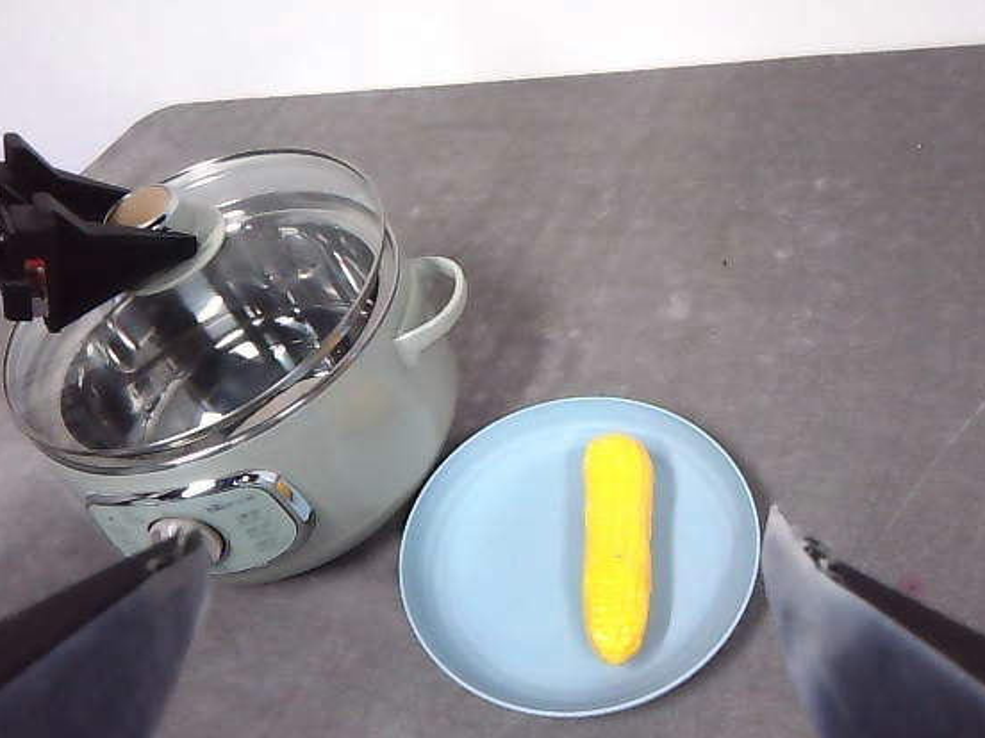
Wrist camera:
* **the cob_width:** 1.3 inches.
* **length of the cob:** 5.1 inches.
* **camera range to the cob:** 16.3 inches.
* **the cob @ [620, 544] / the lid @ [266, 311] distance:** 11.7 inches.
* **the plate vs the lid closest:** The plate.
